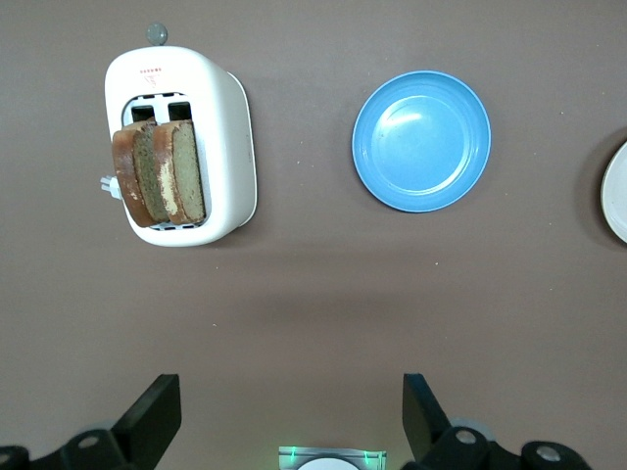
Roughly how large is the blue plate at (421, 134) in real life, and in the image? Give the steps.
Physical span ≈ 19.8 cm
Edge pixels: (421, 71), (421, 211)
Span in the image = 211 - 71 = 140 px
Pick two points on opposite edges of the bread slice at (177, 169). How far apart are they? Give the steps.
Physical span ≈ 10.1 cm
Edge pixels: (170, 121), (185, 223)
Span in the image = sqrt((185 - 170)^2 + (223 - 121)^2) = 103 px
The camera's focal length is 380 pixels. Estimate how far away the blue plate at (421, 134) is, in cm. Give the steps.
Depth = focal length * physical span / span in the image = 380 * 19.8 / 140 = 53.7 cm
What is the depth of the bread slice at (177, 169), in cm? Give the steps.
Depth = focal length * physical span / span in the image = 380 * 10.1 / 103 = 37.3 cm
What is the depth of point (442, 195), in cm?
56.8
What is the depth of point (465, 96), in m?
0.53
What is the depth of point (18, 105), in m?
0.57
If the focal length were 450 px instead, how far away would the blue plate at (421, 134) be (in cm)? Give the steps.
Depth = focal length * physical span / span in the image = 450 * 19.8 / 140 = 63.6 cm
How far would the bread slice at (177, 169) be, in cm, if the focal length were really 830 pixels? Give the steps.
Depth = focal length * physical span / span in the image = 830 * 10.1 / 103 = 81.4 cm
